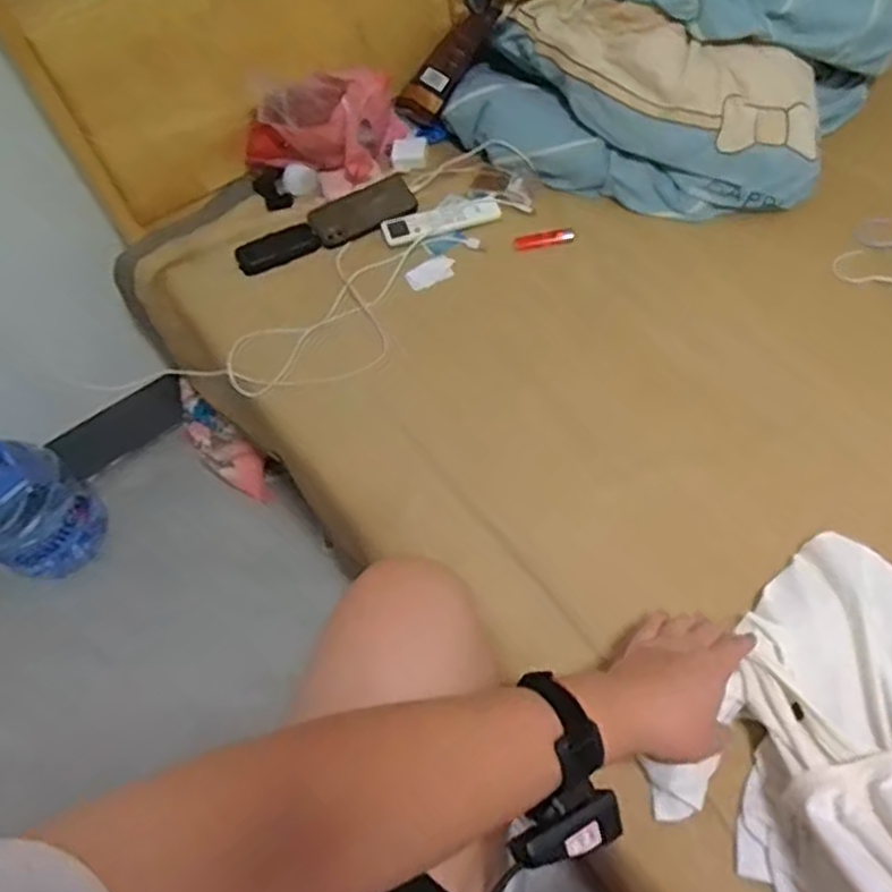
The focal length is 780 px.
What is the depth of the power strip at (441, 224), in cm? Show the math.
Edges: (382, 235), (499, 203)
True size ≈ 16.7 cm
Apparent size = sqrt((499 - 382)^2 + (235 - 203)^2) = 121 px
Distance = focal length * true size / apparent size = 780 * 16.7 / 121 = 107.7 cm
